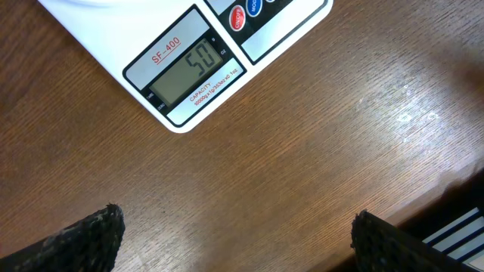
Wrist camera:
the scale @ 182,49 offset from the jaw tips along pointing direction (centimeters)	10.5
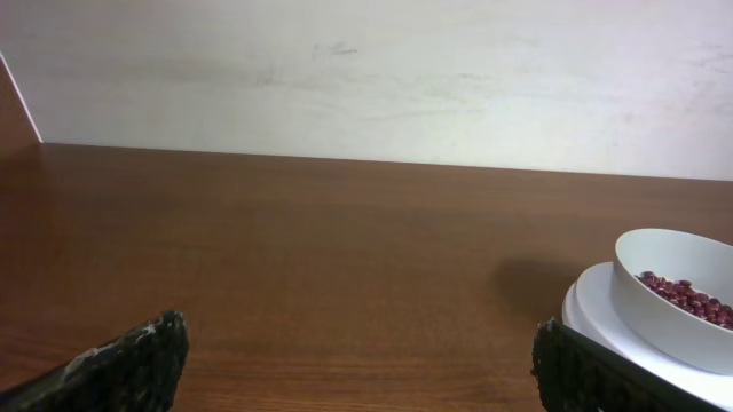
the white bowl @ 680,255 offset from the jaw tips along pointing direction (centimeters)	19.1
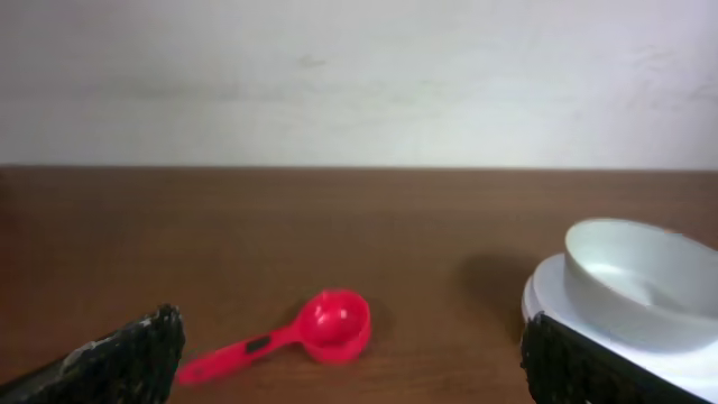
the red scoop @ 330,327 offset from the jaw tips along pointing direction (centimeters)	16.7
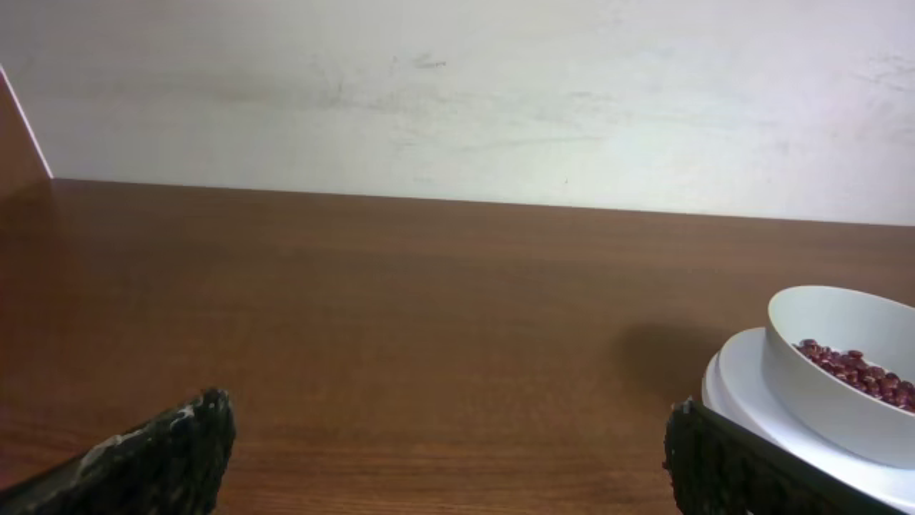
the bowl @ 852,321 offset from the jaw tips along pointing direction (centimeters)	19.0
